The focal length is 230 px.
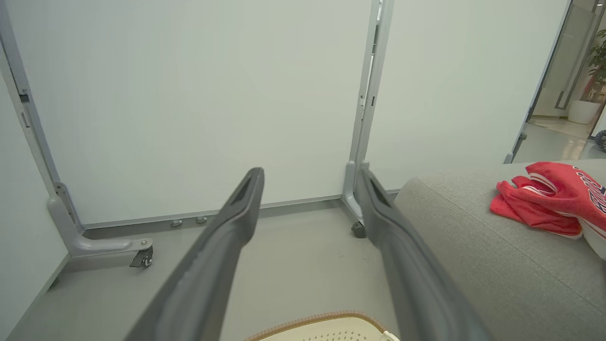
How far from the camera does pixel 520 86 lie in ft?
3.537

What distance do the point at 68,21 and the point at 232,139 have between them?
48.2cm

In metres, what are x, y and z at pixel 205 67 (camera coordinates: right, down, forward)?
(-0.275, -0.271, 0.649)

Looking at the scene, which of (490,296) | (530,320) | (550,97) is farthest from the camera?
(550,97)

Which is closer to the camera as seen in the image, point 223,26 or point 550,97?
point 223,26

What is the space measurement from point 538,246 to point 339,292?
0.469 m

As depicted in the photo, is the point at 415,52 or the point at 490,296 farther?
the point at 415,52

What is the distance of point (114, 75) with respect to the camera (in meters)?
0.585

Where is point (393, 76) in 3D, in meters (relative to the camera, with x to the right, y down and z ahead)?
(0.334, -0.320, 0.850)

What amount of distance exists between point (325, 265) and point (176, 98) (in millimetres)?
678

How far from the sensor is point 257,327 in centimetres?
55.8

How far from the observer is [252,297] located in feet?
2.054

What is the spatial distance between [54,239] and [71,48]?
479 millimetres

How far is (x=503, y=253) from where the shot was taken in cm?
40.5

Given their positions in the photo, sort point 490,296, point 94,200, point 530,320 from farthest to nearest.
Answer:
point 94,200
point 490,296
point 530,320

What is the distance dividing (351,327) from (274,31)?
76.7cm

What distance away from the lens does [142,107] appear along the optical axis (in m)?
0.636

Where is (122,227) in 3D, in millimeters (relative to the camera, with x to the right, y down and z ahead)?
(-620, 219, 778)

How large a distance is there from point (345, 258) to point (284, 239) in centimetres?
22.1

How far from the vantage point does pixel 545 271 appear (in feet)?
1.155

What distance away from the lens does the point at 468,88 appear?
3.216 feet

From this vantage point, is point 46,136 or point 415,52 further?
point 415,52

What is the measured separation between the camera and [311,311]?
601 millimetres
